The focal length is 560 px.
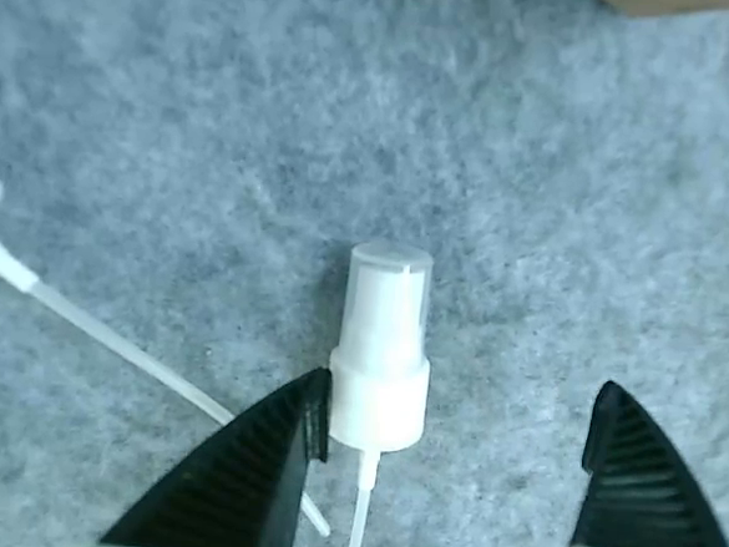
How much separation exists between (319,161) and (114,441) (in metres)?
0.083

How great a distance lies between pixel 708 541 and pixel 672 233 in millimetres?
75

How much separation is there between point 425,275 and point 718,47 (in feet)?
0.254

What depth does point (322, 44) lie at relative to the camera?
0.365ft

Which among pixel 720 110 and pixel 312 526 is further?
pixel 312 526

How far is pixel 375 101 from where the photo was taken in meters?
0.115

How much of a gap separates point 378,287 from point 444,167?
0.031 meters

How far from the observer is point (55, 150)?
114mm

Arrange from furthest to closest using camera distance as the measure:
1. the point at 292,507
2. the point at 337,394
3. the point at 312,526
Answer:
1. the point at 312,526
2. the point at 337,394
3. the point at 292,507

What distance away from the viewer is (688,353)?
139 mm

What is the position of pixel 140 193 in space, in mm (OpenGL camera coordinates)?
(-46, 17, -118)

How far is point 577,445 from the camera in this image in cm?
14.5

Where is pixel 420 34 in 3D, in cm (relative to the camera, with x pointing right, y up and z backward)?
(1.1, 4.7, -11.2)

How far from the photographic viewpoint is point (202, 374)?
0.131 metres

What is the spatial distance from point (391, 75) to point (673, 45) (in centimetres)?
5.9

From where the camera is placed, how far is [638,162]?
0.403ft

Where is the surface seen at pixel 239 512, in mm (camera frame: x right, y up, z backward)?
(-19, -36, -85)

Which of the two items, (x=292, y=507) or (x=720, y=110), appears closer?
(x=292, y=507)

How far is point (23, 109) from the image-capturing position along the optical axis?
0.111 metres

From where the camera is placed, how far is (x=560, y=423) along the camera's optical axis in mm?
143

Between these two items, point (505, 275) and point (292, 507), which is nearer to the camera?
point (292, 507)

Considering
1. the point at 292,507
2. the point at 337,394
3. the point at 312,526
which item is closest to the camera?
the point at 292,507

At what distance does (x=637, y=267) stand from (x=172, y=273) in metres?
0.106
